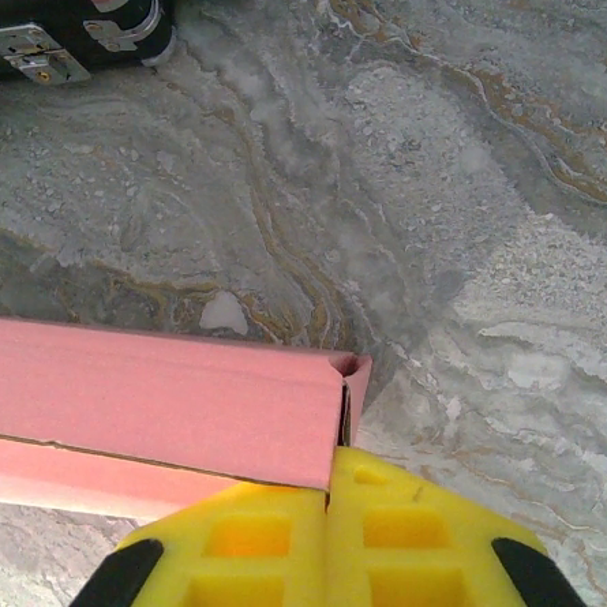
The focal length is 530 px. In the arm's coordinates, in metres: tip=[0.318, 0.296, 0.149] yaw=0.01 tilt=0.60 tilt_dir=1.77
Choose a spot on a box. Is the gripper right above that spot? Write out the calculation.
Box: pixel (8, 409)
Where the gripper would land: (365, 411)
Gap right in the picture ≈ -0.045 m
Gap up in the picture ≈ 0.014 m
Picture right, in the arm's axes = (cos(yaw), sin(yaw)) = (cos(0.01), sin(0.01)) = (1.000, 0.010)
Picture up, in the arm's axes = (-sin(yaw), cos(yaw)) = (-0.010, 1.000)
Move = gap right × picture right + gap up × picture up = -0.045 × (1.000, 0.010) + 0.014 × (-0.010, 1.000) = (-0.045, 0.014) m
Goal = tip + move = (0.318, 0.296) + (-0.045, 0.014) = (0.273, 0.310) m
Length of the move = √((-0.045)² + 0.014²) = 0.047 m
Lined up (within 0.02 m)? 0.047 ≥ 0.02, so no
